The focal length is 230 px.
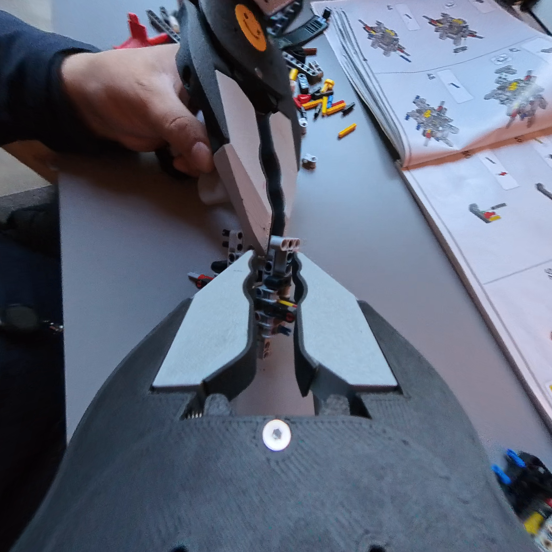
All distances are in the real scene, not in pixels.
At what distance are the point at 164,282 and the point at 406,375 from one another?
0.625ft

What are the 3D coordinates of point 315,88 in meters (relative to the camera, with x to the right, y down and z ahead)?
(0.045, -0.213, 0.263)

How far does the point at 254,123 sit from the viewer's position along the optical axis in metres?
0.140

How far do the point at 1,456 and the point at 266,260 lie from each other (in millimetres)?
284

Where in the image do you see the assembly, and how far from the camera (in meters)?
[273,298], 0.142 meters

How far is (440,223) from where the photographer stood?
0.212 m

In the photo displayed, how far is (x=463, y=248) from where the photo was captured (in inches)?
8.08

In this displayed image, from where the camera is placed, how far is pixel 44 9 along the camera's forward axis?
1347mm

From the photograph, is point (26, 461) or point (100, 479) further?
point (26, 461)

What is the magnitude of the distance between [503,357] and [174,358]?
245mm

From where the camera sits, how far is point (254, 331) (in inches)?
3.16

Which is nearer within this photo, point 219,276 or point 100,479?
point 100,479

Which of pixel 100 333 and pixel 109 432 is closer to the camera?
pixel 109 432

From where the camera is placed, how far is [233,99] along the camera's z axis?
13.0 centimetres

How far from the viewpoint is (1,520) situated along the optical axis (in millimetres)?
216

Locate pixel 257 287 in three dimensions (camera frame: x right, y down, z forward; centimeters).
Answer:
(-1.2, 0.7, 14.5)

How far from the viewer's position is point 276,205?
152 mm

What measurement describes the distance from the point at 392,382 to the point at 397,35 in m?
0.405

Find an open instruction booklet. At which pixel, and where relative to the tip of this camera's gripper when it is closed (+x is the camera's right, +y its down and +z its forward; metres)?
[448,89], offset (0.186, -0.187, 0.097)
